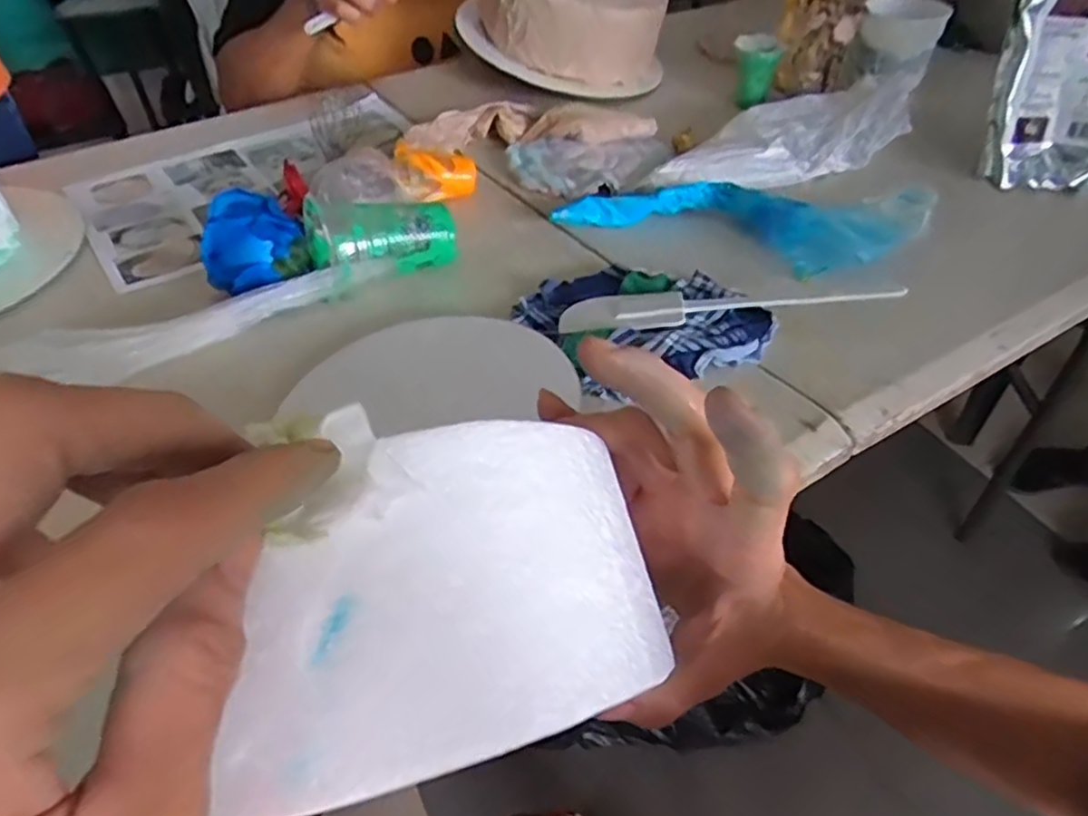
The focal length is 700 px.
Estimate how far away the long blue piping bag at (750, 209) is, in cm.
56.7
